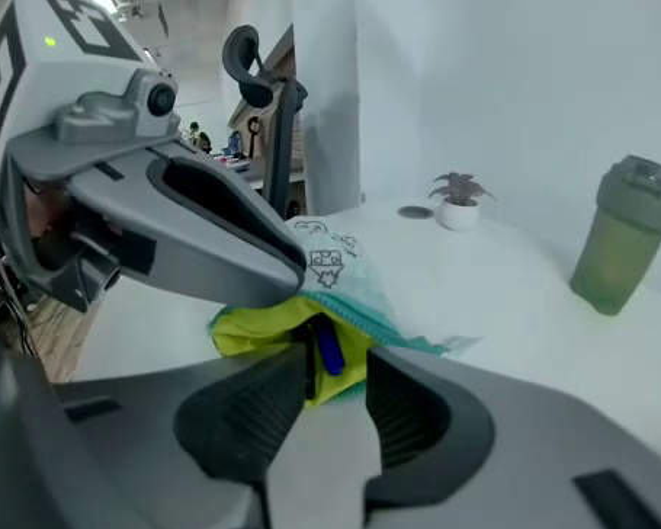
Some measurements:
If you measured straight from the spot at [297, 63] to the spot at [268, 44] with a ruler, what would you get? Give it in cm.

approx. 68.5 cm

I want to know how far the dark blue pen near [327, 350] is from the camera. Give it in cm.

approx. 12.8 cm

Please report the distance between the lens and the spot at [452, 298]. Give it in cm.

approx. 19.8 cm

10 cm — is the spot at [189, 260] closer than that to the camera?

yes

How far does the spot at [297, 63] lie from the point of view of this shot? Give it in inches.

approx. 22.5 in

